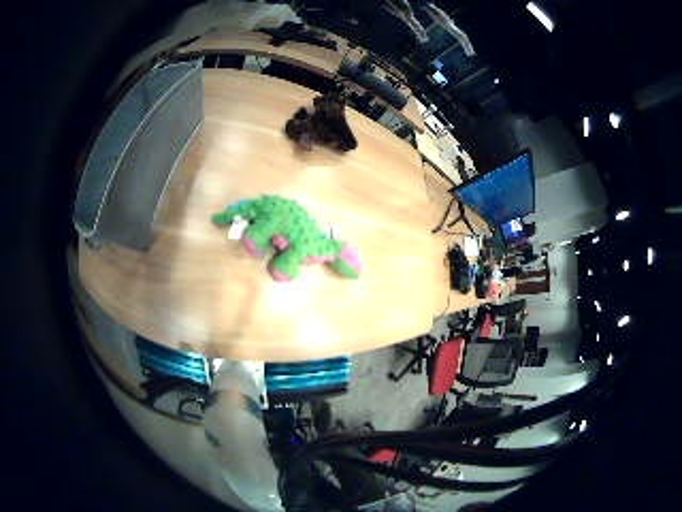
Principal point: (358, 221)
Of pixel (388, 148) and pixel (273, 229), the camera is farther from pixel (388, 148).
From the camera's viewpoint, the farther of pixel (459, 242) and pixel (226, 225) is pixel (459, 242).
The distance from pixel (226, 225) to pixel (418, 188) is 62 cm.
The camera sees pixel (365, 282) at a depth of 38 cm.
